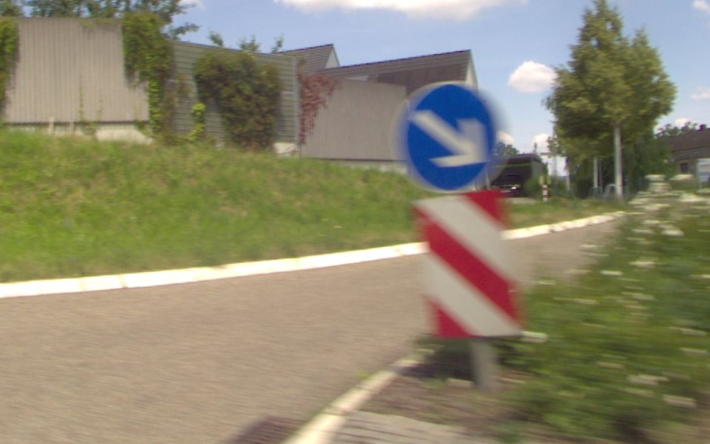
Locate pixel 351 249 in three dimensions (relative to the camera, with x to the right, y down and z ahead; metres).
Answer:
(-0.06, 0.43, 12.31)

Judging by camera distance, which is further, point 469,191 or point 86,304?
point 86,304

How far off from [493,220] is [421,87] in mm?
40049

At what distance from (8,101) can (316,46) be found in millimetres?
34837

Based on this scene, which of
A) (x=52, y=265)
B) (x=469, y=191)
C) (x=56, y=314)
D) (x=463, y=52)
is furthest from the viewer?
(x=463, y=52)

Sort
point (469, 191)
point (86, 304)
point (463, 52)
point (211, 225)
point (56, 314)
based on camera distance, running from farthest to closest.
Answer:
point (463, 52), point (211, 225), point (86, 304), point (56, 314), point (469, 191)

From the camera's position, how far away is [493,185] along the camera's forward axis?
4024 mm

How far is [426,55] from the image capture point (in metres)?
45.5

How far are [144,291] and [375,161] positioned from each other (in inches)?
654

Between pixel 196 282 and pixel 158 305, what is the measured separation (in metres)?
1.58

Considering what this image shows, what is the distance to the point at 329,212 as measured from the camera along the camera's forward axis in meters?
18.2

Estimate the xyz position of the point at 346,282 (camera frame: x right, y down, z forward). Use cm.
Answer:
(-12, 77, 995)

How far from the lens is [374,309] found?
8025mm

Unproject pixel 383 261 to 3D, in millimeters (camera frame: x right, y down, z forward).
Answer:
(444, 605, 12115)

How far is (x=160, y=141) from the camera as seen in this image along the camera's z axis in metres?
19.2

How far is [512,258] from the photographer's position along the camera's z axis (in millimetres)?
3982

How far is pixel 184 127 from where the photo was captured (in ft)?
65.2

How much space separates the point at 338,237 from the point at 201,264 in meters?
3.71

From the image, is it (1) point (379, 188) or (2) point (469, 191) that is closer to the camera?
(2) point (469, 191)

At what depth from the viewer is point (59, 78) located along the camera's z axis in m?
18.5

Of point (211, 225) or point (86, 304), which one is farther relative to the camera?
point (211, 225)

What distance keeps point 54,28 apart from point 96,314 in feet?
43.3

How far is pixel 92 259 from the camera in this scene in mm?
10210
